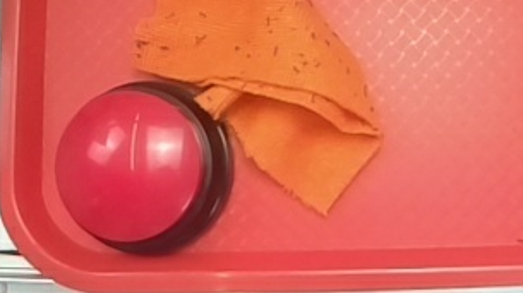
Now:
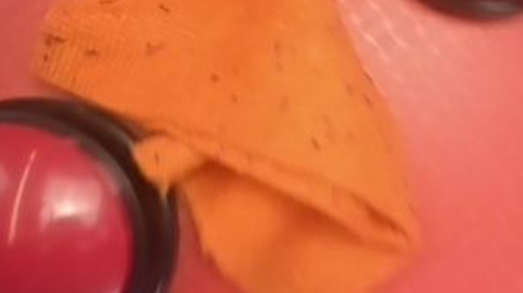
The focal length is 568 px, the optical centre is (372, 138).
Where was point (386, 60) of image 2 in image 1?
[348, 24]
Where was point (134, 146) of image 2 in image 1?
[196, 97]
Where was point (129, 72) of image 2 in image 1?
[188, 54]
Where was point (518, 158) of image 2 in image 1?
[450, 72]
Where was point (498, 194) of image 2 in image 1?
[439, 99]
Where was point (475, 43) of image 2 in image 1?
[407, 2]
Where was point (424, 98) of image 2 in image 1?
[377, 44]
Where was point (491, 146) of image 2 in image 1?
[429, 67]
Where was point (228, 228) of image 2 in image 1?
[260, 139]
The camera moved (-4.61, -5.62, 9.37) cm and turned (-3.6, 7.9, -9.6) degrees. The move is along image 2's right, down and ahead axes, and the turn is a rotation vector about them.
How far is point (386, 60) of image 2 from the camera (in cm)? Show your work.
In image 1: (348, 24)
Lens distortion: small
With the camera's turn undone = (348, 24) rotated by (3.6, -7.9, 9.6) degrees = (291, -24)
Parallax in x = 291 − 386 = -95 px
Pixels from centre = 291 − 372 = -81 px
Depth = (focal length × move right − pixels from centre × move ahead) ÷ parallax = (568 × (-4.61) − (-81) × 9.37) ÷ (-95) = (-2618.48 − (-758.97)) ÷ (-95) = -1859.51 ÷ (-95) = 19.6 cm
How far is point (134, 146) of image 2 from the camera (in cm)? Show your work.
In image 1: (196, 97)
Lens distortion: small
With the camera's turn undone = (196, 97) rotated by (3.6, -7.9, 9.6) degrees = (117, 20)
Parallax in y = 20 − 146 = -126 px
Pixels from centre = 20 − 138 = -118 px
Depth = (focal length × move down − pixels from centre × move ahead) ÷ parallax = (568 × (-5.62) − (-118) × 9.37) ÷ (-126) = (-3192.16 − (-1105.66)) ÷ (-126) = -2086.5 ÷ (-126) = 16.6 cm
